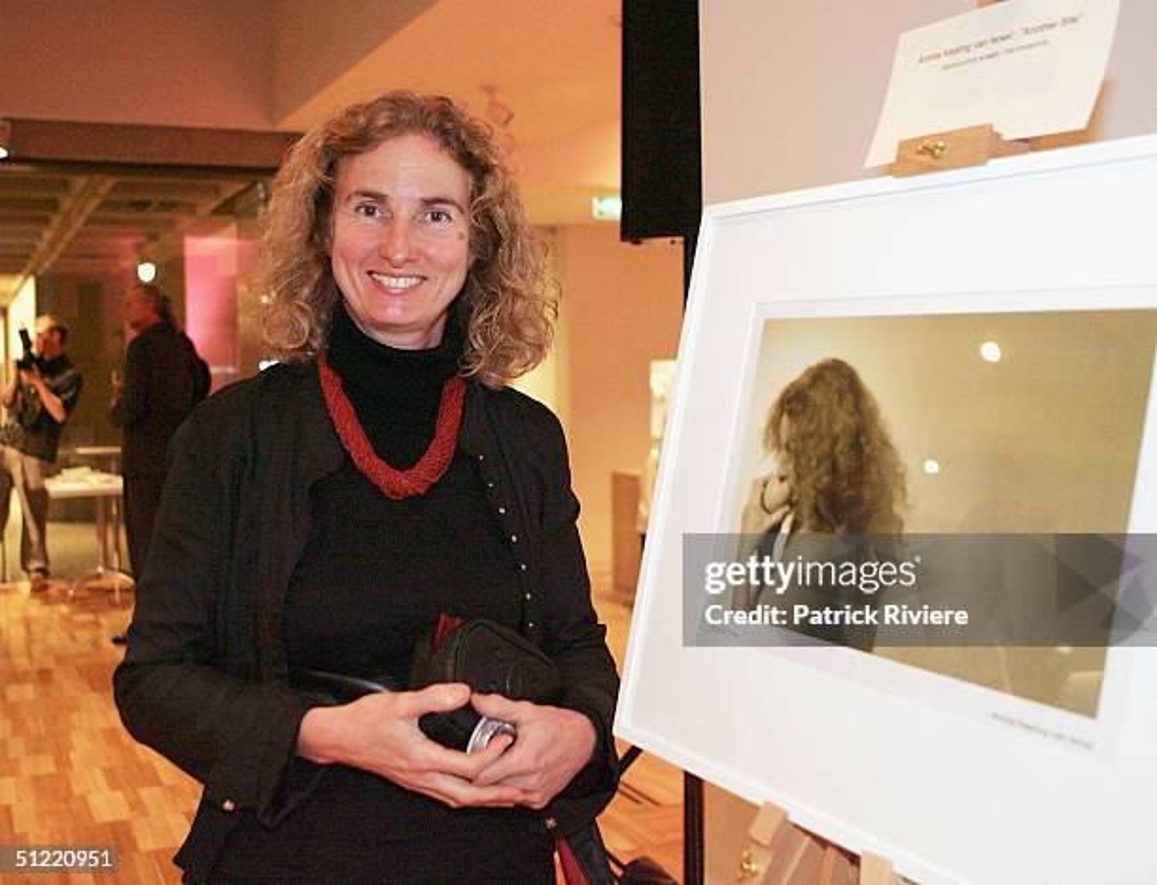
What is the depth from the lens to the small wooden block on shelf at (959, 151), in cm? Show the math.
Opposite edges: (889, 167), (1028, 140)
Actual size across the line of sight ≈ 11.5 cm
Size in the image = √((1028 - 889)² + (167 - 140)²) = 142 px
Focal length ≈ 1280 px
Distance = focal length · actual size / size in the image = 1280 · 11.5 / 142 = 103.7 cm
